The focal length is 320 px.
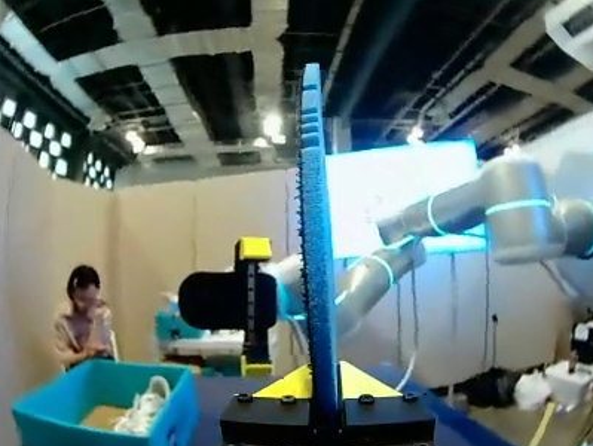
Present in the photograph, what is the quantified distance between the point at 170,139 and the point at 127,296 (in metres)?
4.754

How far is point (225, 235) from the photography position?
2484 millimetres

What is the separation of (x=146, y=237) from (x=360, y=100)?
4433mm

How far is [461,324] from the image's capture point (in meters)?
2.113

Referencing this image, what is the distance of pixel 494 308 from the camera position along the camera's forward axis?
2097mm

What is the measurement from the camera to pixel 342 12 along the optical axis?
3.611 m

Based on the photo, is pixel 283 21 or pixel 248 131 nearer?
pixel 283 21

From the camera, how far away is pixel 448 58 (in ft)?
13.426

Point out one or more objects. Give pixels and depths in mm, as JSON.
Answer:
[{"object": "box", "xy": [101, 437], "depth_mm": 320}, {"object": "insole", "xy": [314, 266], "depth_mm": 86}]

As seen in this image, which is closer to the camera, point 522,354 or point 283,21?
point 522,354

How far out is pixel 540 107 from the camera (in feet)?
13.980

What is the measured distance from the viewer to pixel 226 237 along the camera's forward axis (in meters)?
2.481

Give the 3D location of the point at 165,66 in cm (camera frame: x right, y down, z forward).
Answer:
(-213.0, -250.6, 427.1)

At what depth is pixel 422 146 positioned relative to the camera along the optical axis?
5.445ft

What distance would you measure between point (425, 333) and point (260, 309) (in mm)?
2203

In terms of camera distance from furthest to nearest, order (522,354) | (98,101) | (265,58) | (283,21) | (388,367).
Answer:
(98,101), (265,58), (283,21), (522,354), (388,367)

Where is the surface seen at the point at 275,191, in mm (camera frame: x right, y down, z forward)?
(-166, -252, 2474)

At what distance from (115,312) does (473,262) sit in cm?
312.0
